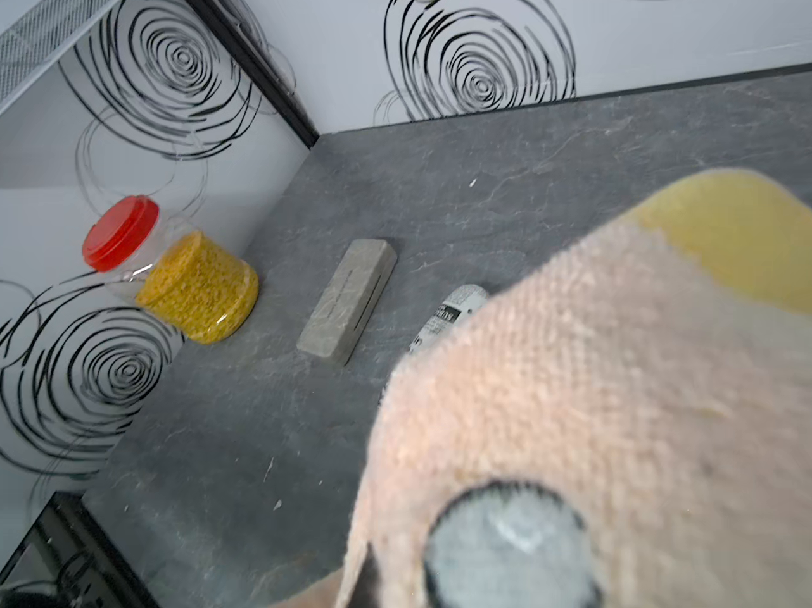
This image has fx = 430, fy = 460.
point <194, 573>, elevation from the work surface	0 mm
